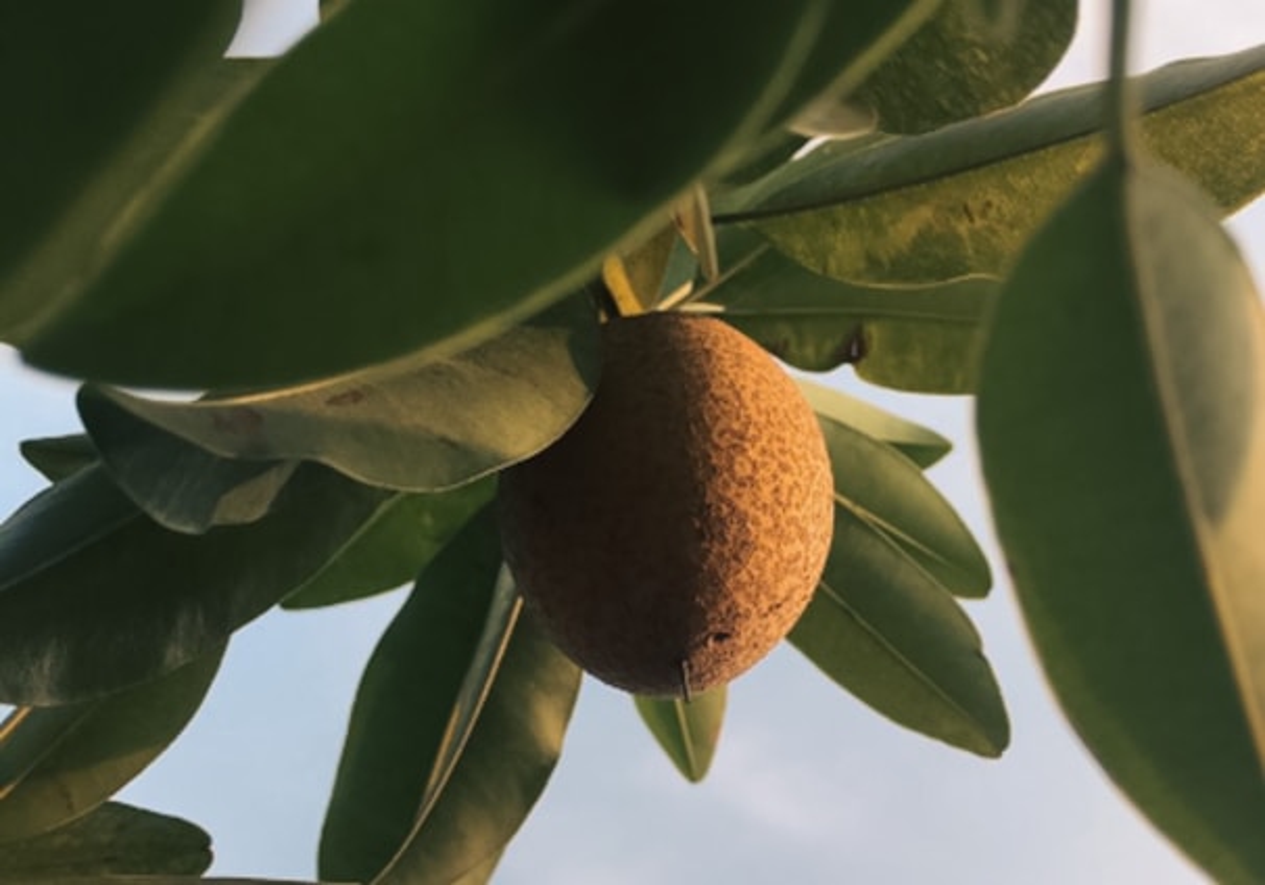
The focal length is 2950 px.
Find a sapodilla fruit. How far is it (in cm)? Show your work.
Position in the image: (675, 510)
Endpoints: (625, 685), (725, 326)
Span in the image = √((725 − 625)² + (685 − 326)²) = 373 px
Physical span ≈ 6.7 cm
Distance = focal length × physical span / span in the image = 2950 × 6.7 / 373 = 53.0 cm
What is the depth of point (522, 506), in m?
0.531
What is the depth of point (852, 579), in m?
0.671
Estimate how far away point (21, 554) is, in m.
0.551
